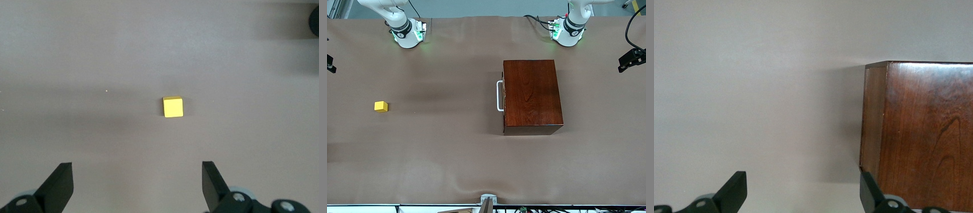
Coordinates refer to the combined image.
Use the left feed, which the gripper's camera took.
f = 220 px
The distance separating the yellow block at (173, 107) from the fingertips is 43.6cm.
